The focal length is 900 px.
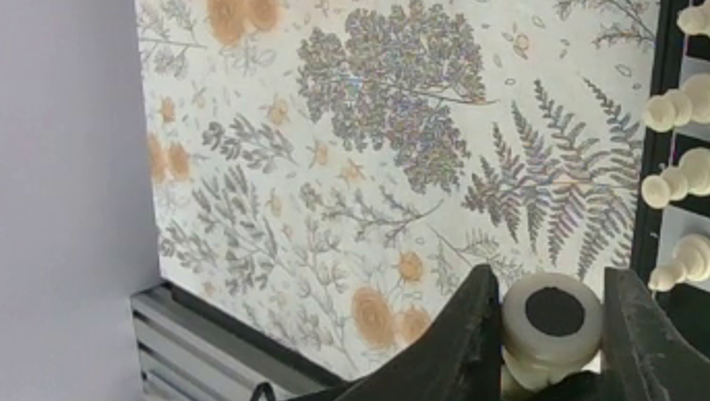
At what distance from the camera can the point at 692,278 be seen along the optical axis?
1.161 ft

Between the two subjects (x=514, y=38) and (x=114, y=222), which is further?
(x=114, y=222)

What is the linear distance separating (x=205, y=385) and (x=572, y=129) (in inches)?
16.85

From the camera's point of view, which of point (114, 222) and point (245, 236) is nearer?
point (245, 236)

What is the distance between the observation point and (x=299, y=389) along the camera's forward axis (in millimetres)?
632

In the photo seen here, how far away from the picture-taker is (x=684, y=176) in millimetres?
337

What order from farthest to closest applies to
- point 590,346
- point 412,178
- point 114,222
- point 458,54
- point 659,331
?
point 114,222
point 412,178
point 458,54
point 590,346
point 659,331

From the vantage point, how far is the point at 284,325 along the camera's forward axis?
2.108ft

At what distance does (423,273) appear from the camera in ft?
1.694

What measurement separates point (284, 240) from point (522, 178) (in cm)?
22.1

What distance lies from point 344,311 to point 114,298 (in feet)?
0.959

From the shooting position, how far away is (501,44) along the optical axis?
0.428 m

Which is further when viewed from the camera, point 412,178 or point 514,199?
point 412,178

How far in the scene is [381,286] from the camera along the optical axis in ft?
1.801

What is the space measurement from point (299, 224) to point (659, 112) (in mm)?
333

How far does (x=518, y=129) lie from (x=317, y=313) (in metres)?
0.229

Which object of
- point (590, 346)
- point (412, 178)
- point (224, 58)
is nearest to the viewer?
point (590, 346)

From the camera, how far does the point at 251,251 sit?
0.654m

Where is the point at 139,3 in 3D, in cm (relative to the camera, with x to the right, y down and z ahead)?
(-14.9, -14.2, 68.6)

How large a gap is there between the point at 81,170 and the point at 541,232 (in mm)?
436

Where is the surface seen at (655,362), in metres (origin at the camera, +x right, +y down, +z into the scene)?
(0.032, 0.018, 0.092)

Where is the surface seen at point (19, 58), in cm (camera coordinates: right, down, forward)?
(-23.2, -10.2, 70.3)

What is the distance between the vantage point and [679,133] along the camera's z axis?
0.342 m
